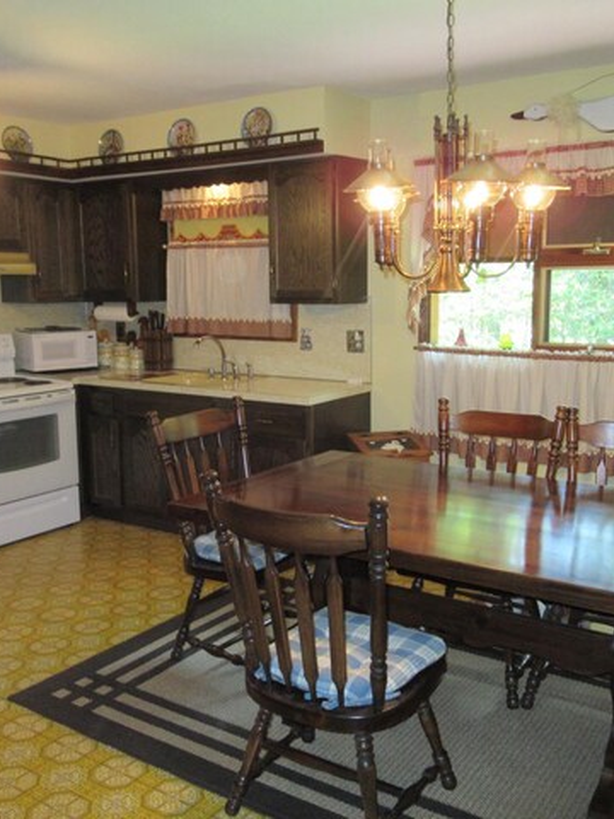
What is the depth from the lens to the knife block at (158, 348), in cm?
544.9
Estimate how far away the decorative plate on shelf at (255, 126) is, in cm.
455.1
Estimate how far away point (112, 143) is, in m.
5.234
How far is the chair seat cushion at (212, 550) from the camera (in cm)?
302.3
